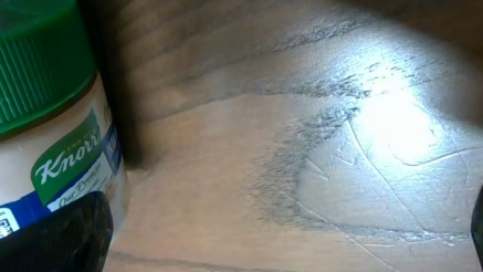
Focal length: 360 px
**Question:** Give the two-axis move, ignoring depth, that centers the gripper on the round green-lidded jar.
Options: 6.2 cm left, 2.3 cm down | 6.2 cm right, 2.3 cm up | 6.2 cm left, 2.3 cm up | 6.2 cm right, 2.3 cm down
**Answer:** 6.2 cm left, 2.3 cm up

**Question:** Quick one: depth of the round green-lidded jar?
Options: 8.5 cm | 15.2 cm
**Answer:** 8.5 cm

